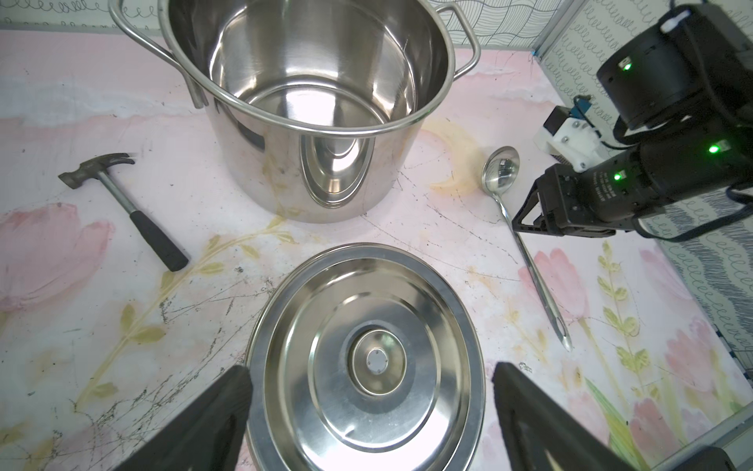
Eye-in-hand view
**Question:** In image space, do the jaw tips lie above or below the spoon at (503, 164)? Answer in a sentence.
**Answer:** In the picture, the jaw tips are below the spoon at (503, 164).

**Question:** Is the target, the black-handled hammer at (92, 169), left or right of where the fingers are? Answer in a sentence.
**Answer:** The side of the gripper that the black-handled hammer at (92, 169) is on is the left.

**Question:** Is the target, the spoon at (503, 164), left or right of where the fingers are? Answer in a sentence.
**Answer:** The side of the gripper that the spoon at (503, 164) is on is the right.

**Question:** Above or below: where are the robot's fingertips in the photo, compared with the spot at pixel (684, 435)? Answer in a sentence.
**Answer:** In the photo, the robot's fingertips are above the spot at pixel (684, 435).

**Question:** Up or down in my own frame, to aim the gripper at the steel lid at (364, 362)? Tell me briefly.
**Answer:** Move the gripper down.

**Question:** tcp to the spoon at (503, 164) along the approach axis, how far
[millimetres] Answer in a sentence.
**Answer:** In the pointing direction, the distance still to close between the jaws and the spoon at (503, 164) is 338 millimetres.

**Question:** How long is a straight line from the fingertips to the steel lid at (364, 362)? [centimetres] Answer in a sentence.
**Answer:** The straight-line distance between the gripper tips and the steel lid at (364, 362) is 19.8 centimetres.

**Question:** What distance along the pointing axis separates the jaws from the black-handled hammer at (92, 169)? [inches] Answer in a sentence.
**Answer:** For the fingertips to be even with the black-handled hammer at (92, 169), the arm must advance 9.3 inches.

